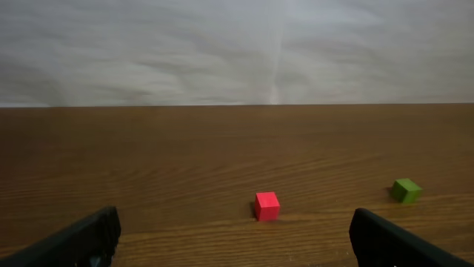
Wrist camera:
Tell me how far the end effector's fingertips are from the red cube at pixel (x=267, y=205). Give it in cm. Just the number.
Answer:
22.9
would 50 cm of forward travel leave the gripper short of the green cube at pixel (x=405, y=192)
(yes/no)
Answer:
No.
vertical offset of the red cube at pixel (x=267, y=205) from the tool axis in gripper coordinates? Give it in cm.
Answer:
down: 14.8
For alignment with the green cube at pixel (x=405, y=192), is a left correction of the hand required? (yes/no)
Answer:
No.
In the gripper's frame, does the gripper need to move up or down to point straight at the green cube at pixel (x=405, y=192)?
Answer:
down
